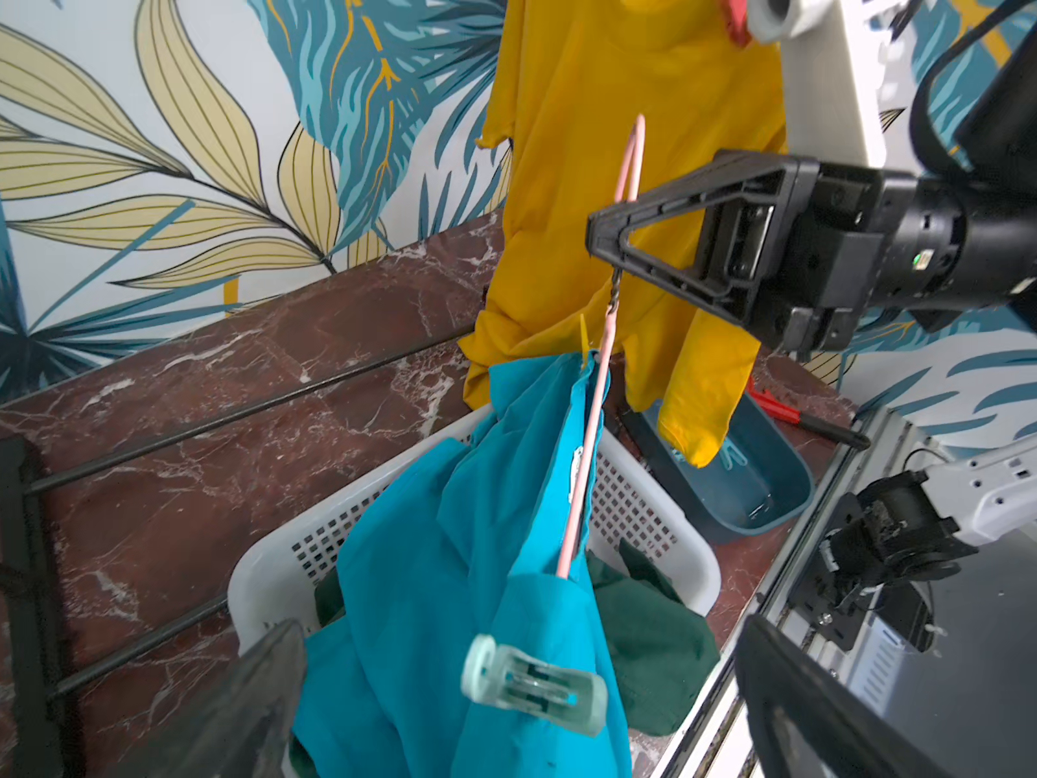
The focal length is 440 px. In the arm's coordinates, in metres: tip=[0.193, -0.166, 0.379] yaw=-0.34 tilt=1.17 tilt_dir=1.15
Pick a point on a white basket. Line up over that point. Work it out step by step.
White basket: pixel (277, 574)
Going straight down, the gripper lands at: (445, 741)
Gap right in the image ≈ -0.150 m
Gap up in the image ≈ 0.098 m
Image right, in the arm's axes = (cos(yaw), sin(yaw)) = (cos(-0.34), sin(-0.34)) = (0.943, -0.333)
Image up, in the arm's axes = (-sin(yaw), cos(yaw)) = (0.333, 0.943)
Move = gap right × image right + gap up × image up = -0.150 × (0.943, -0.333) + 0.098 × (0.333, 0.943) = (-0.109, 0.142) m
New position = tip + move = (0.193, -0.166) + (-0.109, 0.142) = (0.084, -0.024) m
Distance to move = √((-0.109)² + 0.142²) = 0.179 m
Lined up already (within 0.02 m)? 0.179 ≥ 0.02, so no
